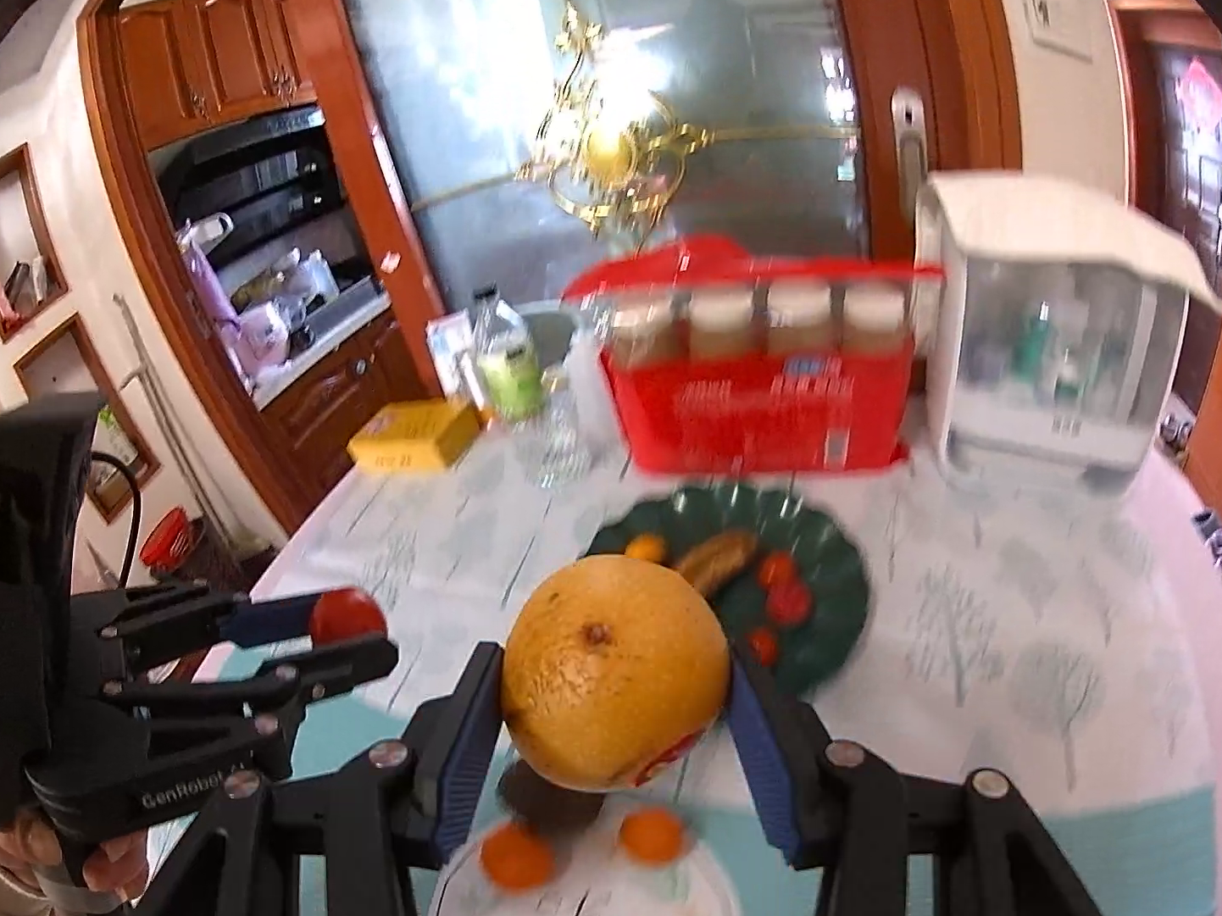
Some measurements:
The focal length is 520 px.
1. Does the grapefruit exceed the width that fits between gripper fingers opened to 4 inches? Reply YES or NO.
NO
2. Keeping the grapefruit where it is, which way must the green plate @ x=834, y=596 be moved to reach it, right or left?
left
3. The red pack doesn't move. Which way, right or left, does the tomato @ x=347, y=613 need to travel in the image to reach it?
right
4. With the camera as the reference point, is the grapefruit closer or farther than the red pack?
closer
